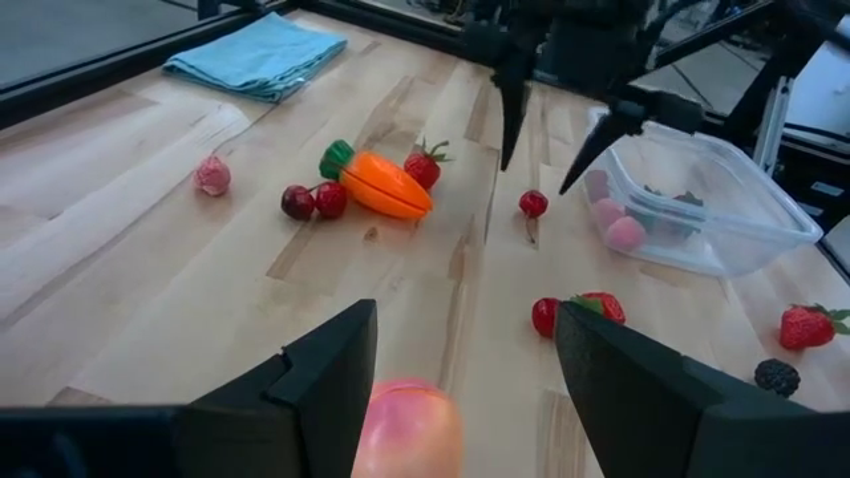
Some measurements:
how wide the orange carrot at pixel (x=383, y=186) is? roughly 0.042 m
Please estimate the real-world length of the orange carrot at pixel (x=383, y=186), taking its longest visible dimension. Roughly 0.096 m at its longest.
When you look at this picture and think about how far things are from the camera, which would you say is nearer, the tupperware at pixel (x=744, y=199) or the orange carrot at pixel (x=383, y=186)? The orange carrot, I think.
